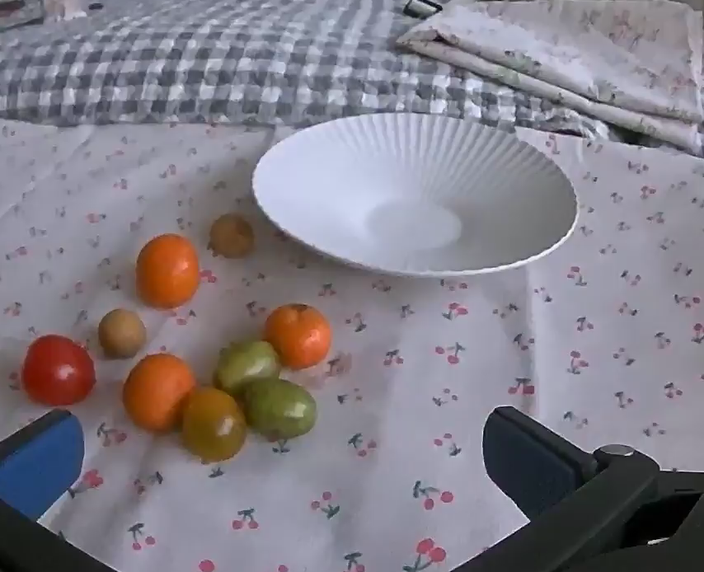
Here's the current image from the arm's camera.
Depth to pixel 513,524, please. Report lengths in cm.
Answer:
It's about 24.0 cm away.
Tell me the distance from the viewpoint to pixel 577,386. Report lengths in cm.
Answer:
Close to 30.4 cm.
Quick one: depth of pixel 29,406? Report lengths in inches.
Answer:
It's 11.2 in away.
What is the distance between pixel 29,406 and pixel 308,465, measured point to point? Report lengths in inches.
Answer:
5.9 in
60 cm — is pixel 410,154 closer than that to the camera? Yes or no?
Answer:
Yes
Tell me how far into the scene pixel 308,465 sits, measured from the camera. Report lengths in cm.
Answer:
Roughly 26.7 cm from the viewpoint.
